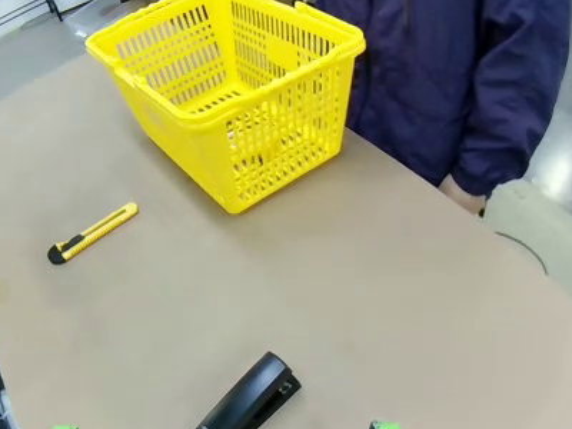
> What is the depth value of the basket located at (232, 76)?
(A) 442 millimeters (B) 221 millimeters (C) 884 millimeters
C
> Give me the range from the camera to the surface at (368, 422).
(A) 278 millimeters (B) 473 millimeters
B
> The surface at (351, 20) vs the surface at (36, 97): is the first one farther from the camera?
(A) Yes (B) No
B
